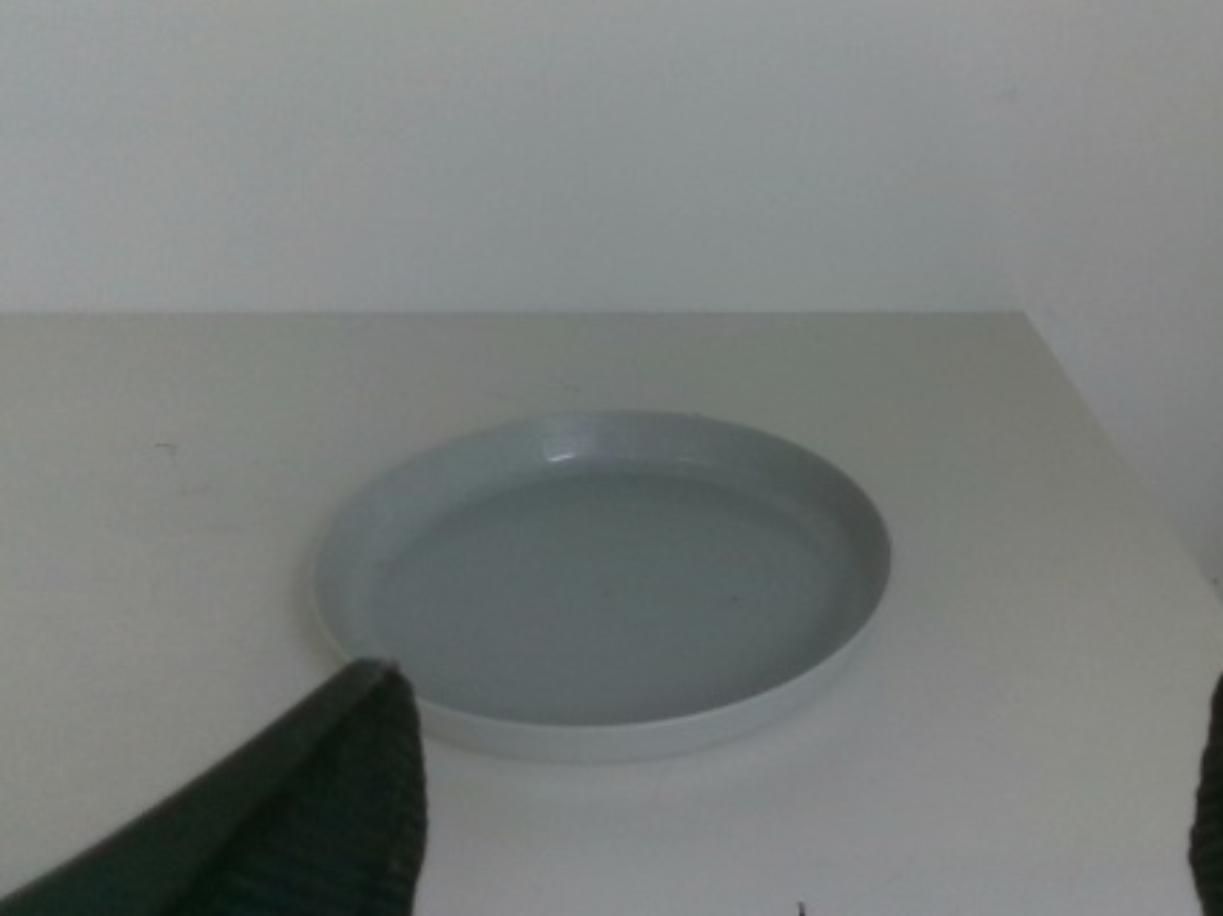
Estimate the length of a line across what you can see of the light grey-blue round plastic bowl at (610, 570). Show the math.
Real span ≈ 18.2 cm
Edge pixels: (317, 587), (883, 587)
Span in the image = 883 - 317 = 566 px
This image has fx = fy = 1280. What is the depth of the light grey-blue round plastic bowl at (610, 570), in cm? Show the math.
Distance = focal length · real span / span in the image = 1280 · 18.2 / 566 = 41.2 cm
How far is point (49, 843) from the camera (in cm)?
32.6
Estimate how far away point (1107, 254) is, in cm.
64.7
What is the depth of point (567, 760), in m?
0.353
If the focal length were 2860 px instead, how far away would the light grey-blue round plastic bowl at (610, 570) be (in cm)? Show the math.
Distance = focal length · real span / span in the image = 2860 · 18.2 / 566 = 92.0 cm
